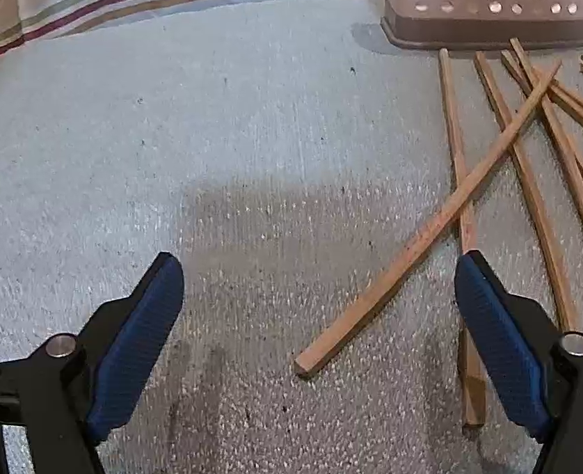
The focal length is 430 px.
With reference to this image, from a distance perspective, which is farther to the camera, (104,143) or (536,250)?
(104,143)

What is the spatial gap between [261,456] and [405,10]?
280mm

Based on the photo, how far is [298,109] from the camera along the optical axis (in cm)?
23.5

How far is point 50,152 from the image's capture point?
0.769 feet

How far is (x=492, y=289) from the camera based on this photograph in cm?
9.5

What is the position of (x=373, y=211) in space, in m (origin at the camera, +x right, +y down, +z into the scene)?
(0.035, -0.011, 0.181)

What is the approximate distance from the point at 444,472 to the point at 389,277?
73 mm

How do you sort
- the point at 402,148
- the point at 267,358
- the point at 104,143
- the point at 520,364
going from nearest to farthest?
the point at 520,364 < the point at 267,358 < the point at 402,148 < the point at 104,143

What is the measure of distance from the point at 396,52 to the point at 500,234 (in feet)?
0.548

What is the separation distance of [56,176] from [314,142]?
148 mm

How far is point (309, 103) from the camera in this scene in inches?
9.40

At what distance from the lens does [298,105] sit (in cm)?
23.9

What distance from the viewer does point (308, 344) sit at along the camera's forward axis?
0.476ft

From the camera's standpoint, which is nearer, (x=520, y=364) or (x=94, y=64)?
(x=520, y=364)

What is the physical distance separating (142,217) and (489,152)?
16.7cm

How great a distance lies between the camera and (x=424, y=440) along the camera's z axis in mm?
119

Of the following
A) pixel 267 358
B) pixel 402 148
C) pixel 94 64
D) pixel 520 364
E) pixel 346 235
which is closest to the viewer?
pixel 520 364

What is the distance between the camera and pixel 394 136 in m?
0.212

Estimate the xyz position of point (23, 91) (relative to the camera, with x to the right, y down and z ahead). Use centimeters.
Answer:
(-23.3, -11.1, 30.0)

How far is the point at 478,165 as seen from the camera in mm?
180

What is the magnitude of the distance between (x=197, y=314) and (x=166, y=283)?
0.184ft

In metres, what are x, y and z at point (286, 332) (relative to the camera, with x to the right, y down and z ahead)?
(-0.002, 0.034, 0.149)

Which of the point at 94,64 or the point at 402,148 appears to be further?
the point at 94,64
